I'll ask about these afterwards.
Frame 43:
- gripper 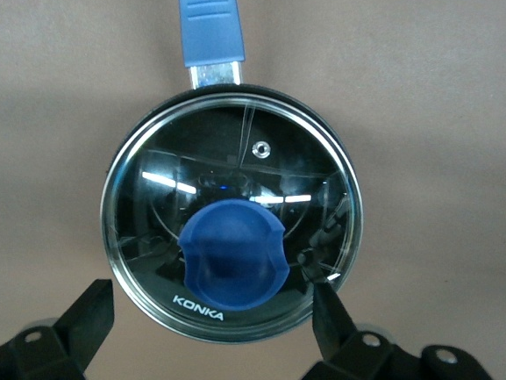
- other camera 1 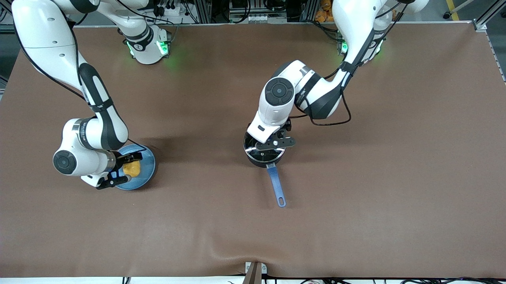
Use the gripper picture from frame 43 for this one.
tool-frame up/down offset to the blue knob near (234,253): 2 centimeters up.
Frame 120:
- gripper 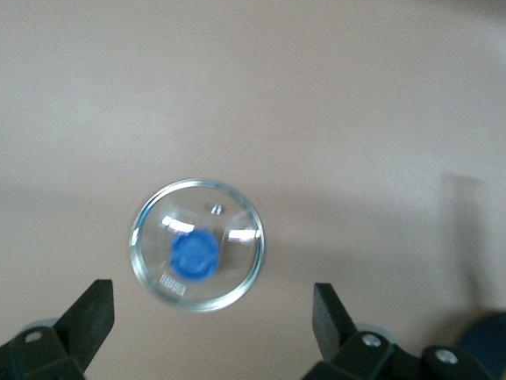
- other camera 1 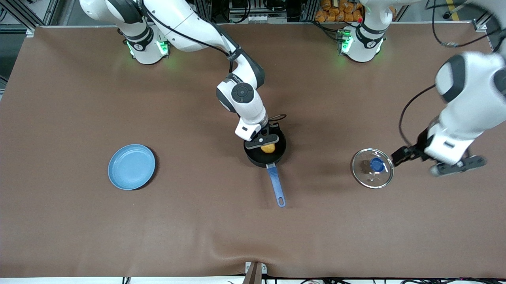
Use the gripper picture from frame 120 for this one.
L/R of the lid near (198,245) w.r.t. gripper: Left.
